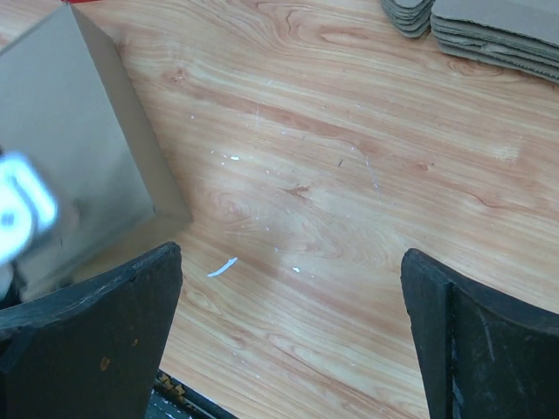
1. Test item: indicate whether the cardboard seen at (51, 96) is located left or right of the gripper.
Left
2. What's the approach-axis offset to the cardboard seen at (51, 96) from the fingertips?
23.2 centimeters
